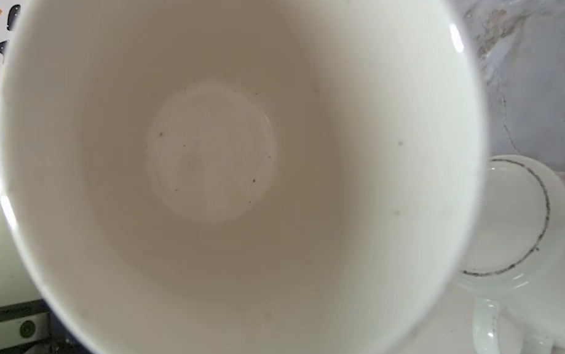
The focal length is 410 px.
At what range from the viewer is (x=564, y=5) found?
39.0 cm

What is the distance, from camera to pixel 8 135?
2.36 inches

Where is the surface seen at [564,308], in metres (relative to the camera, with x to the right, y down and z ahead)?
(0.146, 0.062, 0.248)

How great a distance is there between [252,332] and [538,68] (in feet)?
1.297

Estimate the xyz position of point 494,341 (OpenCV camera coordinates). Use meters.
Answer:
(0.113, 0.081, 0.255)

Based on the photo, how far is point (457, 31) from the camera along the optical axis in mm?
68

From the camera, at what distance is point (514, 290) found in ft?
0.794

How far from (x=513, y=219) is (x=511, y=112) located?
171mm

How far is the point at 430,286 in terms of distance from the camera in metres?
0.071

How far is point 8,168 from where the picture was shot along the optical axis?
60mm

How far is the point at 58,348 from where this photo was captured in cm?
16.2

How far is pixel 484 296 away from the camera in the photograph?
0.831 ft

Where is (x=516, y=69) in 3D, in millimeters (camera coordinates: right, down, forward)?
(213, -95, 402)

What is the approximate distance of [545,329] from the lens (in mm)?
268
